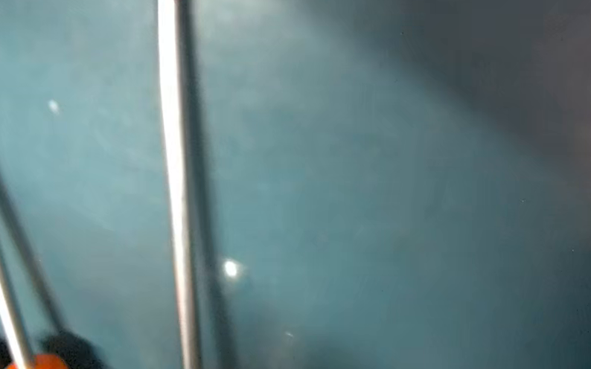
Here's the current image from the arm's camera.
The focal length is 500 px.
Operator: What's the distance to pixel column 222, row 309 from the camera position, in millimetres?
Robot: Around 70mm.
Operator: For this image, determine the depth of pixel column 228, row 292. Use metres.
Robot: 0.069m or so.
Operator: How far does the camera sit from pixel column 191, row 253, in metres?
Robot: That's 0.065m.
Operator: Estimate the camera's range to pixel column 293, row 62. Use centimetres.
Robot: The depth is 5.6cm.
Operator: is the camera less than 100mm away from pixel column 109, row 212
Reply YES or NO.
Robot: YES
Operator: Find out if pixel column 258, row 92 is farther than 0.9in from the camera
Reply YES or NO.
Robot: YES
